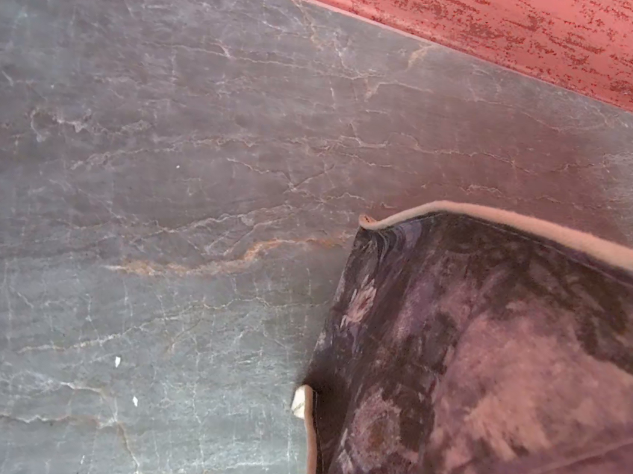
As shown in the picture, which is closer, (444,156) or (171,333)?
(171,333)

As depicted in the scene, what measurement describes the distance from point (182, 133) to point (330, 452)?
0.909 feet

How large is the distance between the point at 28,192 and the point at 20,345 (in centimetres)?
10.7

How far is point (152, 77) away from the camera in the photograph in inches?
16.23

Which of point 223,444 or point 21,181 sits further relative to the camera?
point 21,181

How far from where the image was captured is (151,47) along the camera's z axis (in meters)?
0.424

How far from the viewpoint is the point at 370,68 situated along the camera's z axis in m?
0.442

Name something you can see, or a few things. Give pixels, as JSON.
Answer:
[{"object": "printed dark cloth", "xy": [561, 421]}]

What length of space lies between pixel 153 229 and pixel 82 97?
125mm

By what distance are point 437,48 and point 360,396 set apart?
39.0 cm

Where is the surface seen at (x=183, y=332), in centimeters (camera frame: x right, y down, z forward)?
(-9.3, 6.8, 32.5)

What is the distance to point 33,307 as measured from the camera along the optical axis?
1.078 ft

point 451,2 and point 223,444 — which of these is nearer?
point 223,444

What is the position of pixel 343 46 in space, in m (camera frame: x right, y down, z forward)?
(0.033, -0.186, 0.450)

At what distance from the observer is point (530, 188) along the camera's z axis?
0.400 m

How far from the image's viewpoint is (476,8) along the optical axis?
1.450ft

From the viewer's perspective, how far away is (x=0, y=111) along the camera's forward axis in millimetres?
387

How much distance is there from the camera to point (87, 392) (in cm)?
30.7
